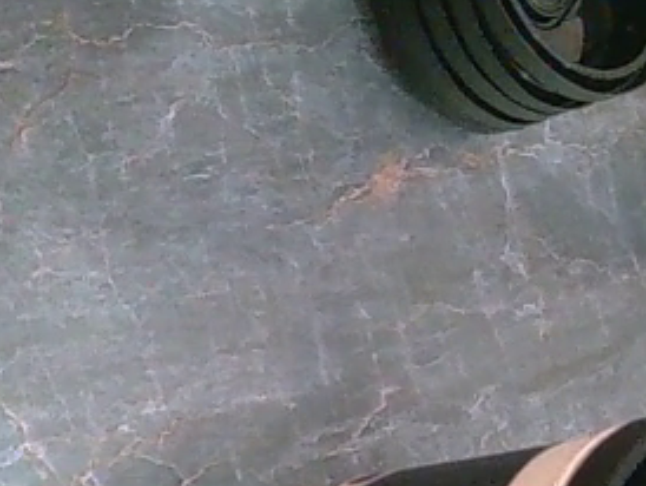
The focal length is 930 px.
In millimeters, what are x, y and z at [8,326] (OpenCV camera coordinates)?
(-77, 21, 231)

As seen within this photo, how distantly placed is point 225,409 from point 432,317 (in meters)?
0.09

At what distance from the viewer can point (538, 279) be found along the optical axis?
14.11 inches

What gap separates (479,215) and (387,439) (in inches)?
3.75

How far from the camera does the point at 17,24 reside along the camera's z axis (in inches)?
9.80

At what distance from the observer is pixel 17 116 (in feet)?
0.80

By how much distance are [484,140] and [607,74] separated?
67 mm

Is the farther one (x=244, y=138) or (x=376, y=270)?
(x=376, y=270)

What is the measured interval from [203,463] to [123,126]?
0.315ft

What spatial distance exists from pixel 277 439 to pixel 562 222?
0.540ft

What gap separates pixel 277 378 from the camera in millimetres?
275

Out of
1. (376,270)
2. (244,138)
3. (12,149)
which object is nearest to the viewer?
(12,149)

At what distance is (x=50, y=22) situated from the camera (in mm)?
255

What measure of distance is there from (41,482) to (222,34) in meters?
0.14

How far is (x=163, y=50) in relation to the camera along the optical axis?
275 millimetres

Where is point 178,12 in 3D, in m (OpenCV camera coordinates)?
(-0.043, -0.068, 0.281)

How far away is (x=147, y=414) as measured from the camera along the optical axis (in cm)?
24.8

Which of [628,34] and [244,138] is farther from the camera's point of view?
[628,34]

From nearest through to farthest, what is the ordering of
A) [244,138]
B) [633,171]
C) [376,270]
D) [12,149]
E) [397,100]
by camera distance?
[12,149]
[244,138]
[376,270]
[397,100]
[633,171]

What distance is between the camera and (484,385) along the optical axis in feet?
1.08

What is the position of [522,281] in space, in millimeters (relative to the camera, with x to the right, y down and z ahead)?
(76, 15, 352)

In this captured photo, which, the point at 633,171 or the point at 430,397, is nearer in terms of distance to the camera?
the point at 430,397

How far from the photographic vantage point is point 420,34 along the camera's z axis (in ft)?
0.98
